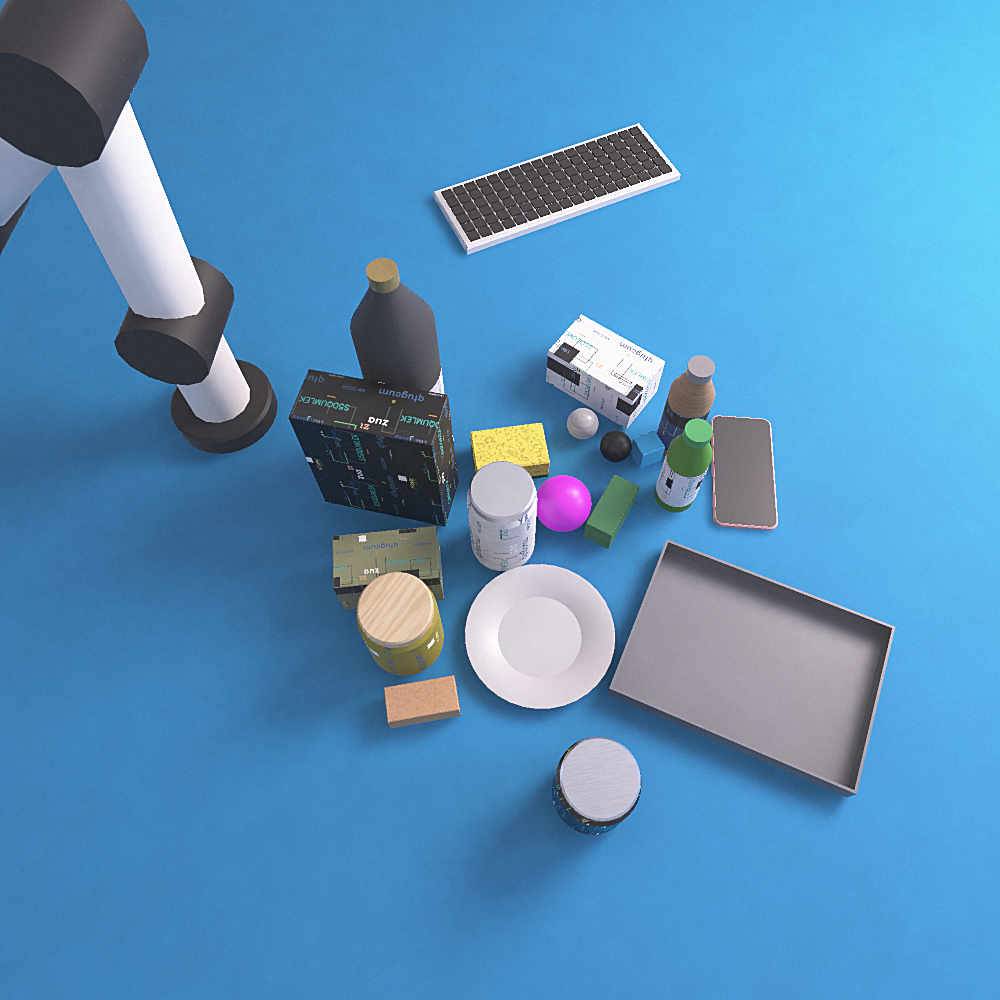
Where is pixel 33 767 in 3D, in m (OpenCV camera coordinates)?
(-0.496, 0.285, 0.862)

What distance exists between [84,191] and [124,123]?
0.071 metres

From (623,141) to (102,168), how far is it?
0.849 metres

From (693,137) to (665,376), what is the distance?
476 millimetres

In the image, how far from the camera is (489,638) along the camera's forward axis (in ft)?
2.992

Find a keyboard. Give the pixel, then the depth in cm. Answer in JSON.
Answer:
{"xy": [554, 187], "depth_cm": 122.8}

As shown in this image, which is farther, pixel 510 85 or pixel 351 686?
pixel 510 85

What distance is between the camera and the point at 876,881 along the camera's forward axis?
31.55 inches

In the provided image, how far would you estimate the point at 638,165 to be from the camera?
1.247 meters

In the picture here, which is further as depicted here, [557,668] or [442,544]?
[442,544]

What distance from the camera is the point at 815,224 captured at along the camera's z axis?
1209 mm

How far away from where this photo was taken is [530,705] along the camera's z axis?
2.856 feet

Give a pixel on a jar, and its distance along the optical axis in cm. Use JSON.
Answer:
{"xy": [596, 785], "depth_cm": 74.6}

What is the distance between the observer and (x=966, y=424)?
41.11 inches

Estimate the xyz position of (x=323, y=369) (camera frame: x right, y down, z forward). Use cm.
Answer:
(-23.9, -17.7, 109.8)

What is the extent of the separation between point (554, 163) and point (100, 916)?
1.139 m

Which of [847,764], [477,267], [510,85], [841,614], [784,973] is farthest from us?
[510,85]

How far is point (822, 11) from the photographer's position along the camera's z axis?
56.95 inches

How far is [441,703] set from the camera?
857mm
